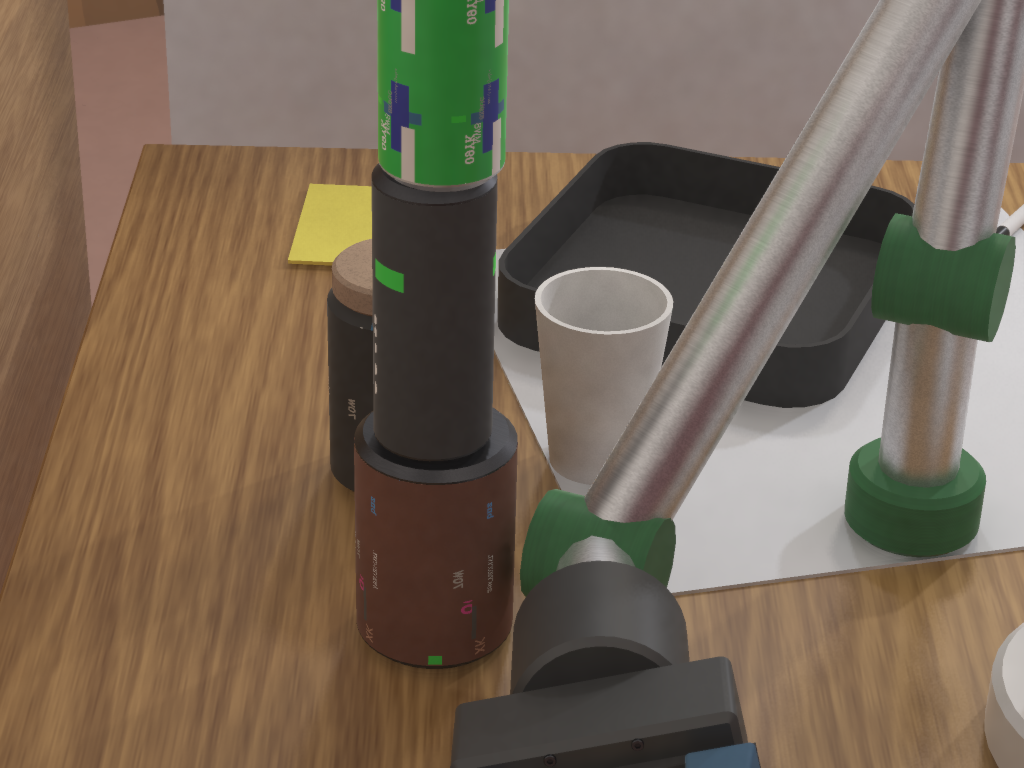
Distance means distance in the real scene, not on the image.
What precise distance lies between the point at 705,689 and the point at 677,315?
491 mm

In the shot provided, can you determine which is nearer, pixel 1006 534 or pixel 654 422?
pixel 654 422

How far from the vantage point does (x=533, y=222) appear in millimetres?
1385

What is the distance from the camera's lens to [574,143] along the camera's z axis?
177.0cm

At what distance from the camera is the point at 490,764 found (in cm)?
89.2

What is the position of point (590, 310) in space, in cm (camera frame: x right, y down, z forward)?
(4.1, -3.8, 122.3)

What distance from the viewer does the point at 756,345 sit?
3.445ft

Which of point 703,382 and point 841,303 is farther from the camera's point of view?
point 841,303

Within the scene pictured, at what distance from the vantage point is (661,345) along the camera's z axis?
118.2cm

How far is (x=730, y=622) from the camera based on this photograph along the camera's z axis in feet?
3.67

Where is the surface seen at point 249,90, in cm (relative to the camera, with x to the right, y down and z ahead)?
(-19.6, -21.9, 174.8)

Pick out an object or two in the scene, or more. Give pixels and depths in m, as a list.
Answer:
- cup (597, 362): 1.167 m

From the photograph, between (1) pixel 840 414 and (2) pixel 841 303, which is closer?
(1) pixel 840 414

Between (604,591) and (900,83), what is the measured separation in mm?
273

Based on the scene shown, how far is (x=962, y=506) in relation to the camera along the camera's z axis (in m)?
1.15

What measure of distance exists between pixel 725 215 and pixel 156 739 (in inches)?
23.28

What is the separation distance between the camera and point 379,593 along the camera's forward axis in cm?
106.8

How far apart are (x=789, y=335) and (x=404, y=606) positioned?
0.38 m
